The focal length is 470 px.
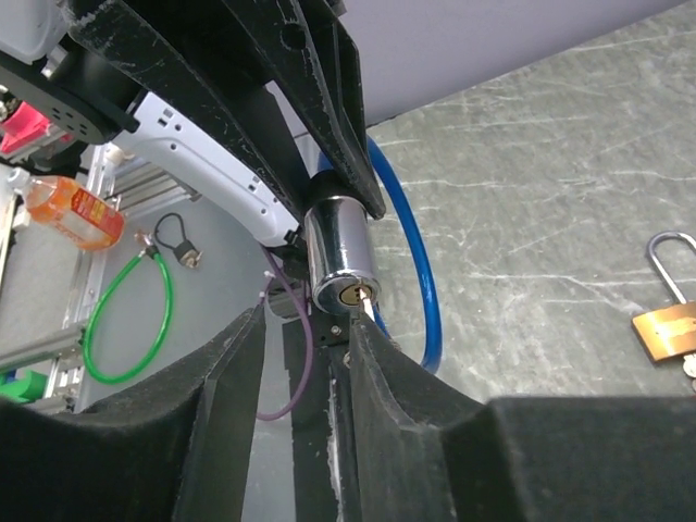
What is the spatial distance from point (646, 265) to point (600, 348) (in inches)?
4.06

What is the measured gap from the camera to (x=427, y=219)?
0.638 meters

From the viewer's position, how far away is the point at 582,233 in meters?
0.549

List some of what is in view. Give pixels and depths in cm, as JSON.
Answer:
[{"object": "brass padlock", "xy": [675, 331], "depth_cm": 45.3}]

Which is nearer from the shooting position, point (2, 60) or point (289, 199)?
point (289, 199)

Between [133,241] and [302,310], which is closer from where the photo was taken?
[302,310]

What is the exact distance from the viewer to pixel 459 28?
677 mm

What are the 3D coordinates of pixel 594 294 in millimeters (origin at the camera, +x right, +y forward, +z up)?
(261, 512, -35)

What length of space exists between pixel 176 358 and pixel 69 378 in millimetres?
230

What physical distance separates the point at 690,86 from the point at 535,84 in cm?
17.8

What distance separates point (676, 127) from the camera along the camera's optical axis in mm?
566

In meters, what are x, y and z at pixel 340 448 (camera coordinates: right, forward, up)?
(-0.009, 0.530, -0.211)

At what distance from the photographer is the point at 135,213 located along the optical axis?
896 millimetres

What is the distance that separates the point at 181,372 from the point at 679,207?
58.5 cm

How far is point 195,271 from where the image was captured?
755mm

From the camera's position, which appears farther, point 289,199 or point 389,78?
point 389,78

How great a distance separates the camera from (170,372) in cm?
8.8

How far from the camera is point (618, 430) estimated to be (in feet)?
0.108
